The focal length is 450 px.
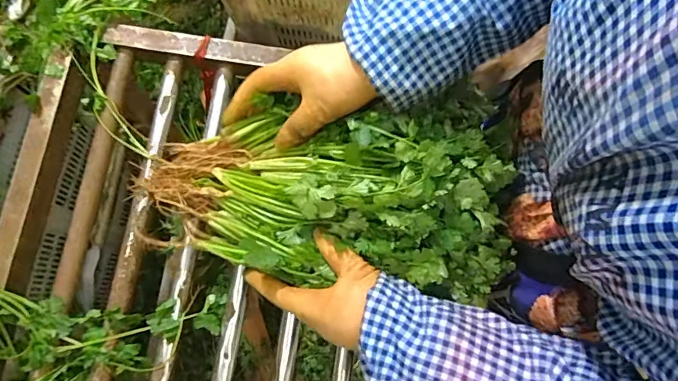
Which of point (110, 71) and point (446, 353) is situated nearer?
point (446, 353)

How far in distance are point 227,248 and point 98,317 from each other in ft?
0.51

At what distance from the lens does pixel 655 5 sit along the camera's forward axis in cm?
20.4

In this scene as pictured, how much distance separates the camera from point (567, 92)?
0.906 feet

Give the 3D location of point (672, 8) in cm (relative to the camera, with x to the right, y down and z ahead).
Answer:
(14.1, -7.7, 19.1)

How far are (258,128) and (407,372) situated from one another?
25.7 centimetres

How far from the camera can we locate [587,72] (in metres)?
0.25

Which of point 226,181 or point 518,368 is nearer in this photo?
point 518,368

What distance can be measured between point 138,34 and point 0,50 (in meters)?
0.26

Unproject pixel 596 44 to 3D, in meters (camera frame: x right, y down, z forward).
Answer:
(0.142, -0.081, 0.250)

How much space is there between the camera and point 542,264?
424mm

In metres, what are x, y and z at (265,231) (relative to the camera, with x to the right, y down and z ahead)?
(-0.069, 0.038, 0.426)

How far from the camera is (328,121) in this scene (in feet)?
1.33

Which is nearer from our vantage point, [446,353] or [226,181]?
[446,353]

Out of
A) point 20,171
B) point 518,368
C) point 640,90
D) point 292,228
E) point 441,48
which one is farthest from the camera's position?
point 20,171

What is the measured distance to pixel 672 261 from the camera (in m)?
0.21

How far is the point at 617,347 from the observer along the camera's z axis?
30.5 centimetres

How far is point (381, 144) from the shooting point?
1.287 feet

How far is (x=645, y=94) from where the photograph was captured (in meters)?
0.20

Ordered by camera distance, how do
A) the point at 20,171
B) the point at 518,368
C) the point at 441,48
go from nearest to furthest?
the point at 518,368 < the point at 441,48 < the point at 20,171

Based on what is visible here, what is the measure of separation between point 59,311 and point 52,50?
284 mm

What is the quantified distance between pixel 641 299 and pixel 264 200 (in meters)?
0.30

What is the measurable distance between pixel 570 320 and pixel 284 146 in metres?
0.32
